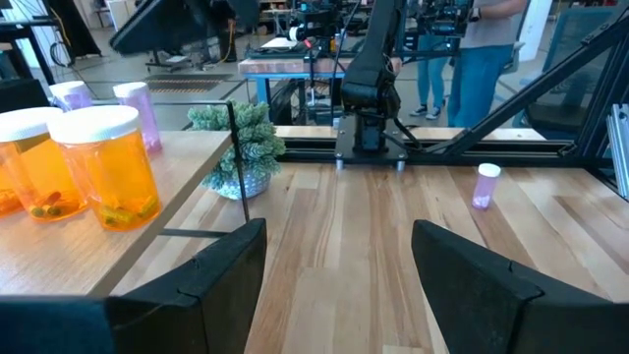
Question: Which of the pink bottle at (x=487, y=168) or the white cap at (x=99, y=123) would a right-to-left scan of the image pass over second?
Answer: The white cap.

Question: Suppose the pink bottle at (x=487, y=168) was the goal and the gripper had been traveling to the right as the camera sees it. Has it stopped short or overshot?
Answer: Stopped short.

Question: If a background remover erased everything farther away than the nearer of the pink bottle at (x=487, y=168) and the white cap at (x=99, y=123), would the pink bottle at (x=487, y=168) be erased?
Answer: Yes.

